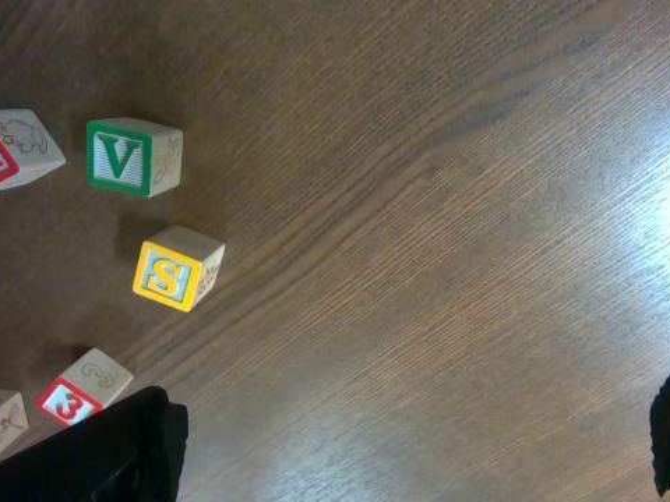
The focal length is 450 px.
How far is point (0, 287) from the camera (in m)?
0.265
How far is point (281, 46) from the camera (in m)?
0.217
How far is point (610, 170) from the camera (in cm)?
23.2
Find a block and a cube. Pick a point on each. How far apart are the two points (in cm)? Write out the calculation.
Block: pixel (6, 152), depth ~ 20.6 cm
Cube: pixel (180, 258), depth ~ 22.1 cm
Gap across the image ~ 8.9 cm
Depth gap = 22.1 - 20.6 = 1.5 cm
Total distance = sqrt(gap across the image**2 + depth gap**2) = sqrt(8.9**2 + 1.5**2) = 9.0 cm
